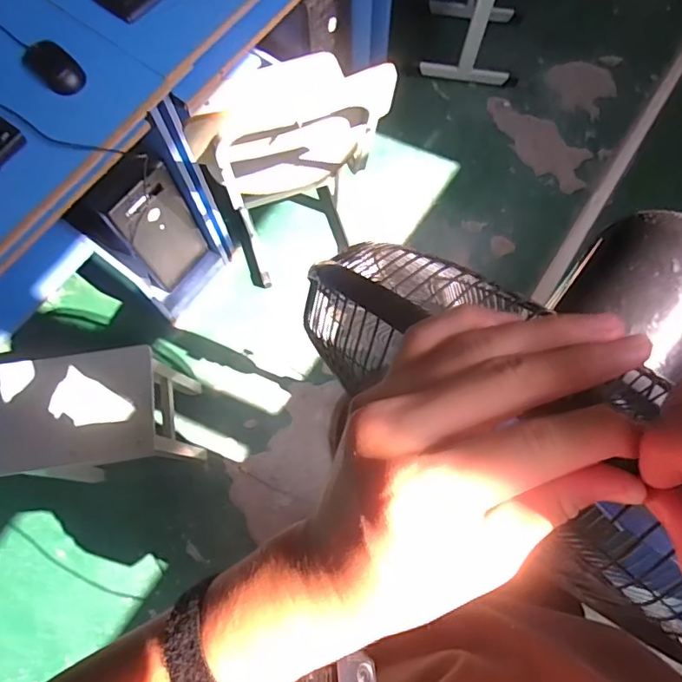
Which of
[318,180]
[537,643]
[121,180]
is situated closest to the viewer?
[537,643]

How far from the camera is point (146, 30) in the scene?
976 millimetres

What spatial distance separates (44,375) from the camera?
108.0 centimetres

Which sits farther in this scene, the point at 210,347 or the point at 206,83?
the point at 210,347

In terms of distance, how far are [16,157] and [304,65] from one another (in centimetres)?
80.0

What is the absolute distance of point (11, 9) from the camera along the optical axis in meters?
0.961

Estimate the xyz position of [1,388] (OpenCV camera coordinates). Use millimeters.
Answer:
(-694, 97, 1063)

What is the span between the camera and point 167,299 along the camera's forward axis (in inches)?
59.80

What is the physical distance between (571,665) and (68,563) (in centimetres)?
147.7

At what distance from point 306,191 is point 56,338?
37.08 inches

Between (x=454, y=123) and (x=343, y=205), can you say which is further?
(x=454, y=123)

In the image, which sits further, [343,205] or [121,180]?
[343,205]

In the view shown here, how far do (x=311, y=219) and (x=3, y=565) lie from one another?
1.340 metres

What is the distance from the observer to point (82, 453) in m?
1.031

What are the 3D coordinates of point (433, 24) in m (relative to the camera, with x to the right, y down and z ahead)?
(0.359, -1.230, 2.024)

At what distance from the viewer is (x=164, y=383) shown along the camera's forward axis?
4.113 ft

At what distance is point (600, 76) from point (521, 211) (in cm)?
72.7

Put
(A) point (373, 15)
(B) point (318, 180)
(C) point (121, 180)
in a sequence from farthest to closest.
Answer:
(B) point (318, 180), (A) point (373, 15), (C) point (121, 180)

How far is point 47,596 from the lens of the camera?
4.520 ft

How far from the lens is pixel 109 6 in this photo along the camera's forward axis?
3.057 ft

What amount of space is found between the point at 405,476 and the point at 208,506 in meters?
1.404

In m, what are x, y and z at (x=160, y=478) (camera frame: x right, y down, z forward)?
(-0.492, 0.374, 1.414)

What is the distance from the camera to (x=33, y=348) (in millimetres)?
1574
